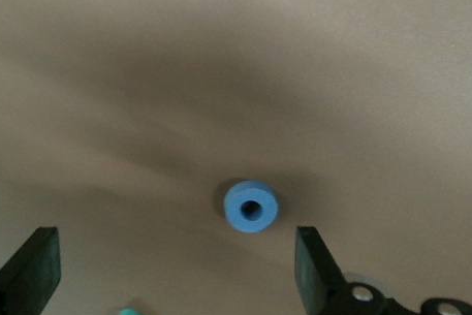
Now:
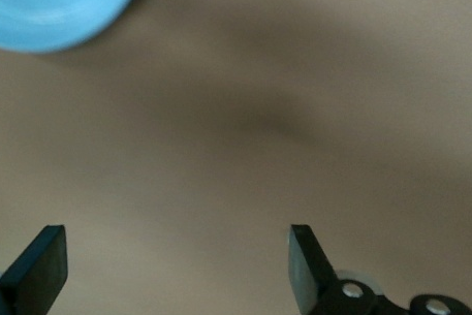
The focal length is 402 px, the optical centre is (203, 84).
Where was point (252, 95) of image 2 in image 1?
[28, 117]
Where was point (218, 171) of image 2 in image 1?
[1, 238]
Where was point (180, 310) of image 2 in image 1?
out of view
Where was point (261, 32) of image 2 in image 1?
[23, 19]
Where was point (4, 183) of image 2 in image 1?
out of view
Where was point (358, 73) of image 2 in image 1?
[174, 70]
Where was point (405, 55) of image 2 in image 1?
[233, 37]
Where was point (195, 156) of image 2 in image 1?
out of view
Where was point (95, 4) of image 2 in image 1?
out of view
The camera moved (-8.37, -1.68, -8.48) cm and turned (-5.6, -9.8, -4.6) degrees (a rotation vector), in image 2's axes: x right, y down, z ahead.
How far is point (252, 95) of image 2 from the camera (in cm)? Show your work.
Match in image 1: (28, 117)
Lens distortion: small
Corrected for the turn = (28, 117) rotated by (5.6, 9.8, 4.6) degrees = (105, 66)
Disparity in x = 105 − 252 = -147 px
Pixels from centre = 105 − 203 = -98 px
Depth = (focal length × move right − pixels from centre × move ahead) ÷ disparity = (402 × (-8.37) − (-98) × (-8.48)) ÷ (-147) = (-3364.74 − 831.04) ÷ (-147) = -4195.78 ÷ (-147) = 28.5 cm
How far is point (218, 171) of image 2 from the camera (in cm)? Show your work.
Match in image 1: (1, 238)
Lens distortion: small
Corrected for the turn = (1, 238) rotated by (5.6, 9.8, 4.6) degrees = (77, 173)
Disparity in x = 77 − 218 = -141 px
Pixels from centre = 77 − 203 = -126 px
Depth = (focal length × move right − pixels from centre × move ahead) ÷ disparity = (402 × (-8.37) − (-126) × (-8.48)) ÷ (-141) = (-3364.74 − 1068.48) ÷ (-141) = -4433.22 ÷ (-141) = 31.4 cm
